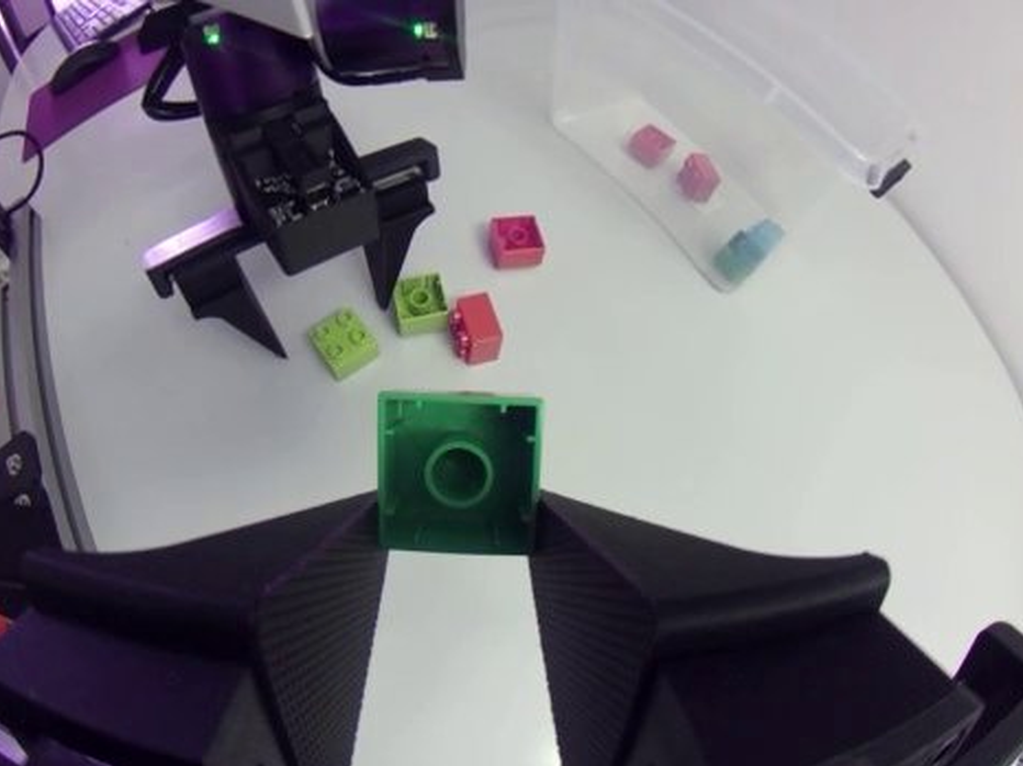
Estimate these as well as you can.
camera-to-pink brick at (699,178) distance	305 mm.
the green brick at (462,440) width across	32 mm.
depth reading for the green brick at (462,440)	95 mm.
